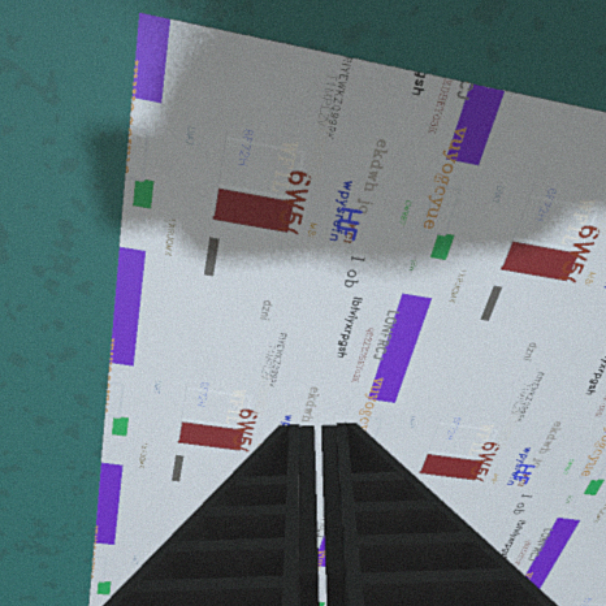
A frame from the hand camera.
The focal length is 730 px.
<question>Which has the lower depth value, the spot at pixel (406, 399) or the spot at pixel (92, 247)? Use a full sentence.</question>
<answer>When the spot at pixel (406, 399) and the spot at pixel (92, 247) are compared by distance to the camera, the closer is the spot at pixel (92, 247).</answer>
<question>Which has the lower depth value, the spot at pixel (39, 408) or the spot at pixel (563, 1)? Use a full sentence.</question>
<answer>When the spot at pixel (39, 408) and the spot at pixel (563, 1) are compared by distance to the camera, the closer is the spot at pixel (563, 1).</answer>
<question>Which has the lower depth value, the spot at pixel (605, 565) or the spot at pixel (236, 327)? Use a full sentence.</question>
<answer>When the spot at pixel (605, 565) and the spot at pixel (236, 327) are compared by distance to the camera, the closer is the spot at pixel (236, 327).</answer>
<question>is the camera less than 3 inches away from the spot at pixel (366, 314)</question>
<answer>No.</answer>
<question>how far apart the spot at pixel (236, 327) and the spot at pixel (605, 565)
Reply in plain English.</question>
<answer>Straight-line distance, the spot at pixel (236, 327) to the spot at pixel (605, 565): 6.5 inches.</answer>
<question>How long would a straight line from the spot at pixel (39, 408) to the spot at pixel (92, 247) be? Use a full sentence.</question>
<answer>Taking depth into account, the spot at pixel (39, 408) and the spot at pixel (92, 247) are 2.3 inches apart.</answer>
